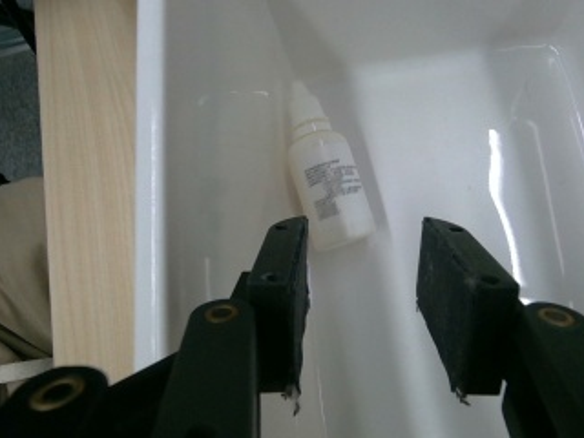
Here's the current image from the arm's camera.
the surface at [541, 93] camera depth ... 7.8 inches
line length the surface at [323, 31] to the surface at [424, 298] ... 5.6 inches
depth order the surface at [48, 132] vs the dropper bottle at pixel [325, 183] - farther ... The surface at [48, 132]
